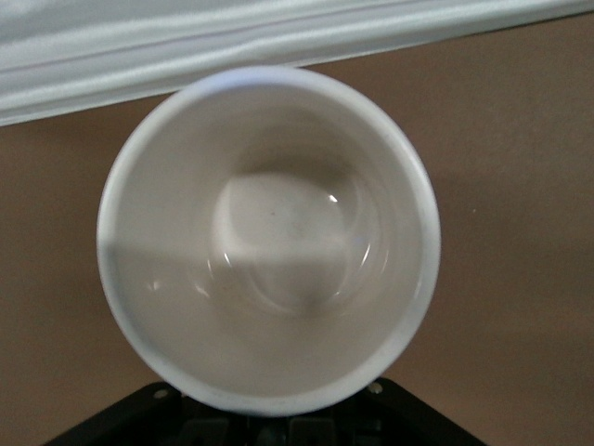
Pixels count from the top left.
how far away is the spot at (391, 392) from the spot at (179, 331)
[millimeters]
69 mm

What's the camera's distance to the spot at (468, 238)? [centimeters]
21.9 cm

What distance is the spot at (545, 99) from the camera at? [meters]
0.209 m

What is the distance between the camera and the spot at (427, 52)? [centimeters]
21.9 cm

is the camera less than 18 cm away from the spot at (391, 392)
Yes

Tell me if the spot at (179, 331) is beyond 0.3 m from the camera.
No

